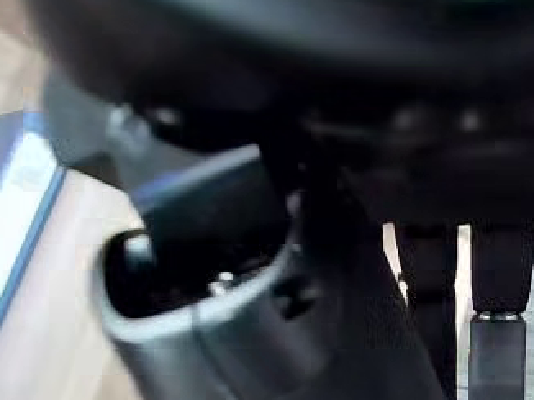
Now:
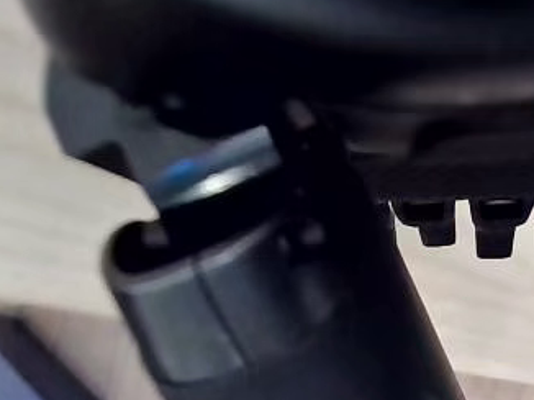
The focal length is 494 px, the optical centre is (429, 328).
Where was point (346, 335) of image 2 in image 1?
on the gripper
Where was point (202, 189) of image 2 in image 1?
moved
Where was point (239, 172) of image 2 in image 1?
moved
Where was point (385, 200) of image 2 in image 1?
on the gripper
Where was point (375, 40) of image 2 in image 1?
on the gripper
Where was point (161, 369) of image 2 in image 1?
on the gripper
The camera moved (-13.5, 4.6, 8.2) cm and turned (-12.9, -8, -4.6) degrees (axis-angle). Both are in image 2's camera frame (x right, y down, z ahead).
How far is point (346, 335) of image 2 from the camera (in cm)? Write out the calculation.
Match in image 1: it moves with the camera, so can't triangulate
Depth by eye ≈ 5.4 cm
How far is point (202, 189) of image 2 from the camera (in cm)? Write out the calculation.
Match in image 1: it moved, so can't triangulate
Depth by eye ≈ 5.2 cm
